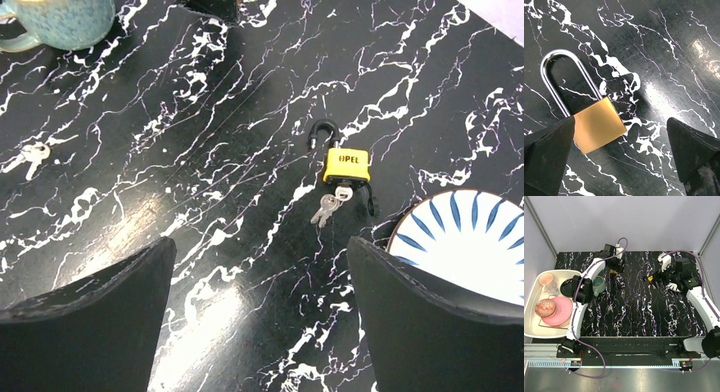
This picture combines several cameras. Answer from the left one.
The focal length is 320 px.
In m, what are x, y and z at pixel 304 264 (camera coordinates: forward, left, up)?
(0.361, -0.044, -0.074)

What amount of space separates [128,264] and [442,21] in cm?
50.0

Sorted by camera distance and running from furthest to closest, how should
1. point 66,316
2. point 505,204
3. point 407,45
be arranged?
point 407,45 → point 505,204 → point 66,316

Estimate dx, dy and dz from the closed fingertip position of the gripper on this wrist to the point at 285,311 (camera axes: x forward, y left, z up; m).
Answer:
(0.202, -0.024, -0.104)

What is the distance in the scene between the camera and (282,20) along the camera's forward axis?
417mm

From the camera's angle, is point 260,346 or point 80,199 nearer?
point 260,346

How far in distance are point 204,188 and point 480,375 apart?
0.34 meters

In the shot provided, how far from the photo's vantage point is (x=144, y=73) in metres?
0.40

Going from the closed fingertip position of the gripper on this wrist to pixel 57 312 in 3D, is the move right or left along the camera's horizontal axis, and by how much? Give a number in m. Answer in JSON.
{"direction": "left", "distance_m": 0.042}

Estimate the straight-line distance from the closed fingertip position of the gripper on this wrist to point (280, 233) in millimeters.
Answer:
219

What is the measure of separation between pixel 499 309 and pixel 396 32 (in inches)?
17.58

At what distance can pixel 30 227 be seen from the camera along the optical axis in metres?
0.36

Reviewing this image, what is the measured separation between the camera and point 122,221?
36.4cm

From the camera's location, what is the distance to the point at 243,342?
0.34 m

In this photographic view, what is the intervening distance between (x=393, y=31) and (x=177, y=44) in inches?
11.08

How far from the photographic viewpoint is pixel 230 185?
375mm

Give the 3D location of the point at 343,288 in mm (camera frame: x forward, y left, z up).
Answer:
(358, -88, -99)

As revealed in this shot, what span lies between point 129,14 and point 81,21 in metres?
0.08

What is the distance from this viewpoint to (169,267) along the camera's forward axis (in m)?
0.14

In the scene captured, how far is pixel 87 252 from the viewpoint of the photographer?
0.36 metres

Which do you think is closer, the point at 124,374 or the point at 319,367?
the point at 124,374

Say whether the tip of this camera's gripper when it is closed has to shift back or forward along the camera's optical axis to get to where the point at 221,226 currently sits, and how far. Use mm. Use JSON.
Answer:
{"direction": "forward", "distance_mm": 217}

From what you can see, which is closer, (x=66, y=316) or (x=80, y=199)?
(x=66, y=316)

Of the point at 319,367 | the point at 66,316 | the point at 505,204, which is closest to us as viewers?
the point at 66,316

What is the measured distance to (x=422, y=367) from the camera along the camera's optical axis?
0.08m

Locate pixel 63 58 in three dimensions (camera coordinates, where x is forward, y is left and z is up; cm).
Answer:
(39.8, 25.3, 17.7)

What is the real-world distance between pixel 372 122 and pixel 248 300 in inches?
10.23
